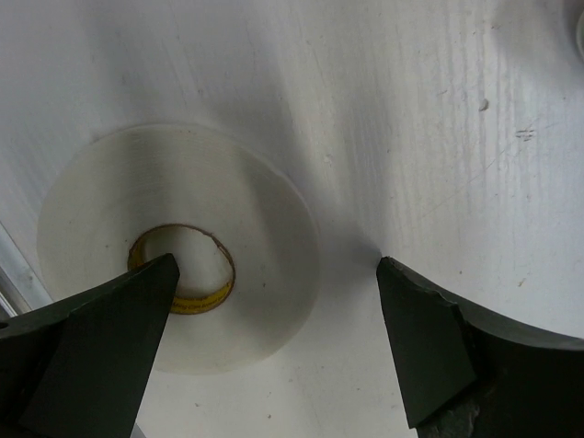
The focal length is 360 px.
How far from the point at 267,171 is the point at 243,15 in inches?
2.00

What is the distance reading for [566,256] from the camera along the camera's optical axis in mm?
152

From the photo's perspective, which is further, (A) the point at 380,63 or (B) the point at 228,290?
(B) the point at 228,290

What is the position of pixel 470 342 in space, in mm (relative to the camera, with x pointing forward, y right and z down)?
(73, 36, 25)

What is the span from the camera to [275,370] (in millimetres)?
175

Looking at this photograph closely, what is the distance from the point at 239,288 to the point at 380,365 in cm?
8.1

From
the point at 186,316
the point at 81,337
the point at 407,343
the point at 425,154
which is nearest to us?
the point at 81,337

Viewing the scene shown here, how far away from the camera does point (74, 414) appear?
3.11 inches

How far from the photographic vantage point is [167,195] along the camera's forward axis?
0.135m

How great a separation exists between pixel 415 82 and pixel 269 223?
72 millimetres

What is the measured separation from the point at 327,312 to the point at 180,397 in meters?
0.091

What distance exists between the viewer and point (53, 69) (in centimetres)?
11.9

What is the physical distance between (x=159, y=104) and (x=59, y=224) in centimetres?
6.4

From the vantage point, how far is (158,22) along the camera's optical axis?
0.374 ft

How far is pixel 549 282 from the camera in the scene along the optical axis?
15.7cm

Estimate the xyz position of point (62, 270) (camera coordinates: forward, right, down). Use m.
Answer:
(0.148, -0.095, 0.022)

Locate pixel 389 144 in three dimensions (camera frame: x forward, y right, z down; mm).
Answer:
(131, 35, -27)

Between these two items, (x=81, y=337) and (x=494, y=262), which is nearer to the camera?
(x=81, y=337)

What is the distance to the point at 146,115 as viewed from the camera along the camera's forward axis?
4.93 inches

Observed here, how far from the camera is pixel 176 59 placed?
11.8 cm

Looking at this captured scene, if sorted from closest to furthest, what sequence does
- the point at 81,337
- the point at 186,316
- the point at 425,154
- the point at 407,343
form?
the point at 81,337 → the point at 407,343 → the point at 425,154 → the point at 186,316

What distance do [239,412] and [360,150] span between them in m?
0.148

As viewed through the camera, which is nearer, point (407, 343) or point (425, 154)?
point (407, 343)
